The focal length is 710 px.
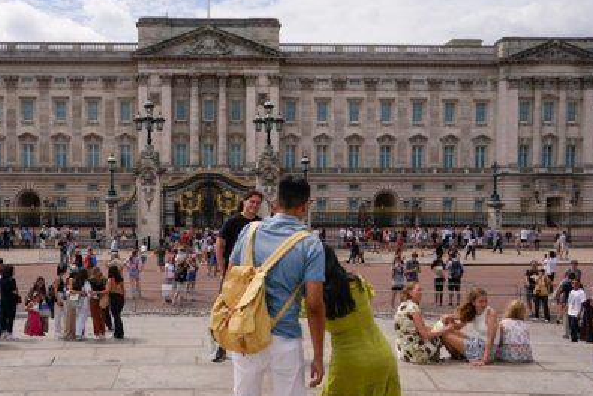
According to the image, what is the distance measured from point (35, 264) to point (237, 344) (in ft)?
98.3

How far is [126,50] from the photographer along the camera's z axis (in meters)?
63.5

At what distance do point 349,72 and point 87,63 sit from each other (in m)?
23.7

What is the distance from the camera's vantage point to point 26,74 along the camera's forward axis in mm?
62167

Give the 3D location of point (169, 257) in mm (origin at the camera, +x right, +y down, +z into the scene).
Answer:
(-3698, 1727, 20527)

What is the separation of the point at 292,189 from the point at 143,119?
111ft

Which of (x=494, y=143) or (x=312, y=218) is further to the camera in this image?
(x=494, y=143)

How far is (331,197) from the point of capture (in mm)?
65825

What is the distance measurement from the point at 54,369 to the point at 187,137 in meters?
56.3

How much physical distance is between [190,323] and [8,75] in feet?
177

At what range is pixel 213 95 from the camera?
63.8 metres

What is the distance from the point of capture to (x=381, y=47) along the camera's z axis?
223ft

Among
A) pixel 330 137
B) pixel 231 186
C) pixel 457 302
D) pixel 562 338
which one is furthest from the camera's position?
pixel 330 137

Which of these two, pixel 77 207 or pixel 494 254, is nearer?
pixel 494 254

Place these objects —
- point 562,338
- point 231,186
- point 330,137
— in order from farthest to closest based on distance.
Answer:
point 330,137, point 231,186, point 562,338

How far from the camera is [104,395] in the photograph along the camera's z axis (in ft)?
23.4

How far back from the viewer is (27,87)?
2451 inches

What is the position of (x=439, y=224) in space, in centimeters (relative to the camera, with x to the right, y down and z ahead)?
(1186, 223, 6103)

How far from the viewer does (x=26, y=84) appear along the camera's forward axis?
204 ft

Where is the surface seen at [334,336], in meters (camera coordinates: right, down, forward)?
(0.26, 0.97, 5.00)

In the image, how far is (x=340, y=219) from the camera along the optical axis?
2434 inches

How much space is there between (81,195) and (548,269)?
48436 millimetres

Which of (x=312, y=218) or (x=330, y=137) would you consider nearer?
(x=312, y=218)
